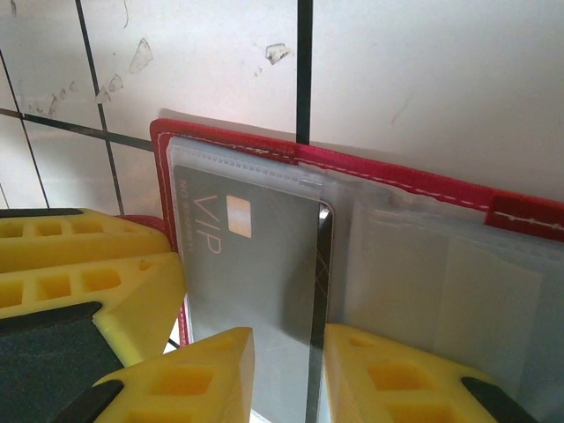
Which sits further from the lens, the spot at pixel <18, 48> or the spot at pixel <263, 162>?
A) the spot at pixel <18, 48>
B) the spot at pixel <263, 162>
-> A
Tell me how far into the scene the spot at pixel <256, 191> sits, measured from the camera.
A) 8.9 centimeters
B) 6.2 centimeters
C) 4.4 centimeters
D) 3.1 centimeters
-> A
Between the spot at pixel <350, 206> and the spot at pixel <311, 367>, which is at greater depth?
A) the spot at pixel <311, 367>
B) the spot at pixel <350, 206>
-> A
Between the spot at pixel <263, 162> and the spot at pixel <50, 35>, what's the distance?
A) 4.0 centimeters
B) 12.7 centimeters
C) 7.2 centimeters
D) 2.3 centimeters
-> B
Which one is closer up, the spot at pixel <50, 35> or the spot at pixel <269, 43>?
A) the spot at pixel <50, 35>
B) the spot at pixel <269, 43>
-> B
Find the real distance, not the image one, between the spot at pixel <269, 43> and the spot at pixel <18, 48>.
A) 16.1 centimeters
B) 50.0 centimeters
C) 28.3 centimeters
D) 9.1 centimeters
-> A
